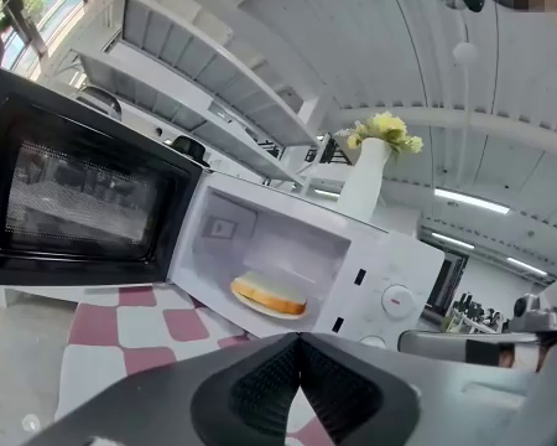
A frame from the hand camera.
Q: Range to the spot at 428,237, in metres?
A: about 4.35 m
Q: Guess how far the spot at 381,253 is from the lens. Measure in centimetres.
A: about 21 cm
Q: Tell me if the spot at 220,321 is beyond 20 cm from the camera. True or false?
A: true
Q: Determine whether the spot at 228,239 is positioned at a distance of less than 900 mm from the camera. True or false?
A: true
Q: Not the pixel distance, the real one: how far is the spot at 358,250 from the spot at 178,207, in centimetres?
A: about 31 cm
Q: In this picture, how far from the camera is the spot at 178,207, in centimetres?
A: about 32 cm
